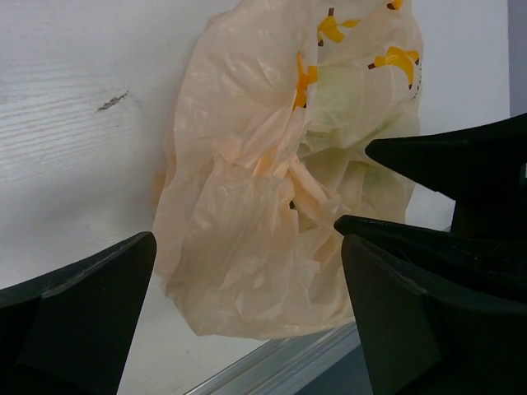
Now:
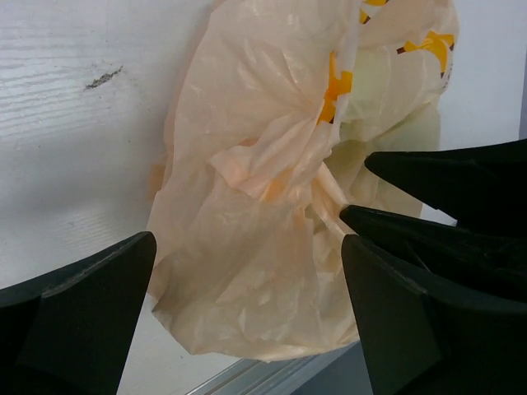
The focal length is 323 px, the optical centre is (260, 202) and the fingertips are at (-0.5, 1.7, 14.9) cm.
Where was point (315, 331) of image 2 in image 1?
[305, 309]
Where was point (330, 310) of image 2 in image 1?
[321, 299]
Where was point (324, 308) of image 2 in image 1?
[314, 294]
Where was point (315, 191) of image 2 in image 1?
[297, 189]
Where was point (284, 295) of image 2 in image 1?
[276, 275]
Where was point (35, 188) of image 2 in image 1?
[56, 196]
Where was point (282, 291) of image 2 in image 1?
[274, 273]
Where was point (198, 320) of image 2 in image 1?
[202, 306]
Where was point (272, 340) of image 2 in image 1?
[267, 320]
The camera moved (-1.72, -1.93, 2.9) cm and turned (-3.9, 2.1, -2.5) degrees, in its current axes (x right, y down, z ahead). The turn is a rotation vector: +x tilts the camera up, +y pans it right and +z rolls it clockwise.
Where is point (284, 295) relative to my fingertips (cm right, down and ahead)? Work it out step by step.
In image 1: (276, 275)
Lens distortion: small
With the camera's turn undone = (276, 275) rotated by (3.9, -2.1, 2.5) degrees = (261, 253)
Shift in y = 253 − 295 = -42 px
Pixels from centre = 253 − 202 = 51 px
Depth = (focal length × move down − pixels from centre × move ahead) ÷ shift = (323 × (-1.93) − 51 × 2.9) ÷ (-42) = (-623.39 − 147.9) ÷ (-42) = -771.29 ÷ (-42) = 18.4 cm
Right of the camera = (x − centre x) × depth ÷ focal length = (284 − 260) × 18.4 ÷ 323 = 1.4 cm
Down from the camera = (y − centre y) × depth ÷ focal length = (295 − 202) × 18.4 ÷ 323 = 5.3 cm
From the fingertips = (right, down, depth) − fingertips = (1.4, 5.3, 18.4) − (-0.5, 1.7, 14.9) = (1.9, 3.6, 3.5) cm
Is that point where the fingertips would close? no
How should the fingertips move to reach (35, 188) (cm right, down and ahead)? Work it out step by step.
In image 1: (56, 196)
Lens distortion: small
With the camera's turn undone = (56, 196) rotated by (3.9, -2.1, 2.5) degrees = (39, 164)
Shift in y = 164 − 188 = -24 px
Pixels from centre = 164 − 202 = -38 px
Depth = (focal length × move down − pixels from centre × move ahead) ÷ shift = (323 × (-1.93) − (-38) × 2.9) ÷ (-24) = (-623.39 − (-110.2)) ÷ (-24) = -513.19 ÷ (-24) = 21.4 cm
Right of the camera ≈ -15.1 cm
Down from the camera ≈ -1.0 cm
From the fingertips = (right, down, depth) − fingertips = (-15.1, -1.0, 21.4) − (-0.5, 1.7, 14.9) = (-14.6, -2.7, 6.5) cm
Is that point where the fingertips would close? no
